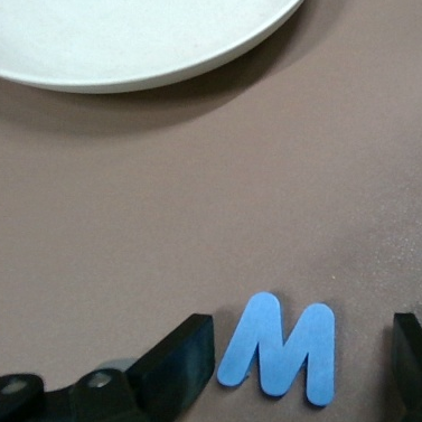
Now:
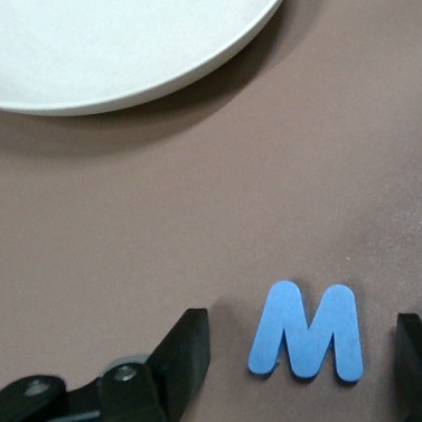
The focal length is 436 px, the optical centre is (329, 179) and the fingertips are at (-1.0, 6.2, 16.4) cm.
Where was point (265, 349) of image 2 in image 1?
[236, 361]
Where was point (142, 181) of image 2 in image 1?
[135, 169]
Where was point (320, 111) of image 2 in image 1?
[326, 121]
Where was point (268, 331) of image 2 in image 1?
[242, 343]
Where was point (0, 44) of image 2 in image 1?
[8, 6]
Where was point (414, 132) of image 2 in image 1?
[418, 156]
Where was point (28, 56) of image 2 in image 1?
[35, 23]
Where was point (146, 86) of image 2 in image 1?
[151, 73]
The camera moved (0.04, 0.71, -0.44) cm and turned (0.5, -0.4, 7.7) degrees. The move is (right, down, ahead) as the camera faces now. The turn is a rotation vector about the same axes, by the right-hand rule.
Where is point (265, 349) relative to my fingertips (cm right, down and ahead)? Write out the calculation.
Same point in image 1: (236, 361)
Lens distortion: small
With the camera's turn undone = (236, 361) rotated by (-0.5, 0.4, -7.7) degrees = (264, 376)
Disparity in y = 376 - 349 = 27 px
Pixels from centre = 376 - 179 = 197 px
Depth = (focal length × move down - pixels from centre × move ahead) / disparity = (436 × 0.71 - 197 × (-0.44)) / 27 = (309.56 - (-86.68)) / 27 = 396.24 / 27 = 14.7 cm
Right of the camera = (x - centre x) × depth / focal length = (265 - 329) × 14.7 / 436 = -2.2 cm
Down from the camera = (y - centre y) × depth / focal length = (349 - 179) × 14.7 / 436 = 5.7 cm
Offset = (right, down, depth) - fingertips = (-2.2, 5.7, 14.7) - (-1.0, 6.2, 16.4) = (-1.2, -0.5, -1.7) cm
Between the fingers? yes
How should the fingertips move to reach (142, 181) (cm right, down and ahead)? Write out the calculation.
Same point in image 1: (135, 169)
Lens distortion: small
With the camera's turn undone = (135, 169) rotated by (-0.5, 0.4, -7.7) degrees = (139, 199)
Disparity in y = 199 - 181 = 18 px
Pixels from centre = 199 - 179 = 20 px
Depth = (focal length × move down - pixels from centre × move ahead) / disparity = (436 × 0.71 - 20 × (-0.44)) / 18 = (309.56 - (-8.8)) / 18 = 318.36 / 18 = 17.7 cm
Right of the camera = (x - centre x) × depth / focal length = (142 - 329) × 17.7 / 436 = -7.6 cm
Down from the camera = (y - centre y) × depth / focal length = (181 - 179) × 17.7 / 436 = 0.1 cm
Offset = (right, down, depth) - fingertips = (-7.6, 0.1, 17.7) - (-1.0, 6.2, 16.4) = (-6.6, -6.1, 1.3) cm
Between the fingers? no
